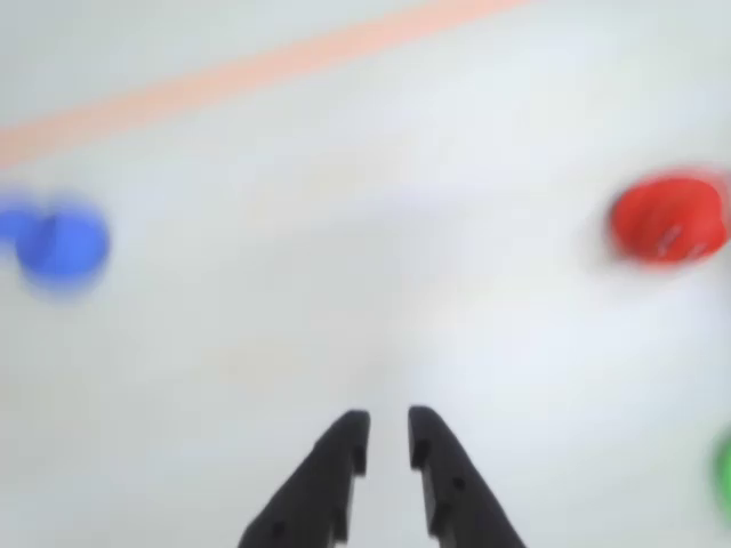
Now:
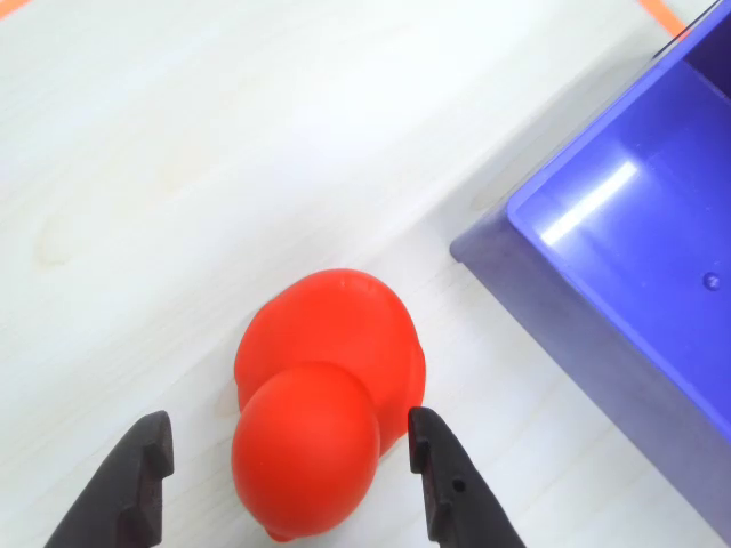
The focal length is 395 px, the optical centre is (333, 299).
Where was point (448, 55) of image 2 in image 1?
out of view
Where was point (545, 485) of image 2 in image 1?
out of view
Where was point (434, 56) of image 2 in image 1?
out of view
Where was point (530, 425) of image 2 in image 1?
out of view
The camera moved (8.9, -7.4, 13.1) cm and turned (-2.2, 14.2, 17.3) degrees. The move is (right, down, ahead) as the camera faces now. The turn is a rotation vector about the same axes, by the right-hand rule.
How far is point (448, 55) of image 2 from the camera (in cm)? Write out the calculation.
Same point in image 1: out of view, so can't triangulate
Depth ≈ 11.3 cm
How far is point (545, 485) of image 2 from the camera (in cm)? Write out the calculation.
Same point in image 1: out of view, so can't triangulate
Depth ≈ 9.3 cm
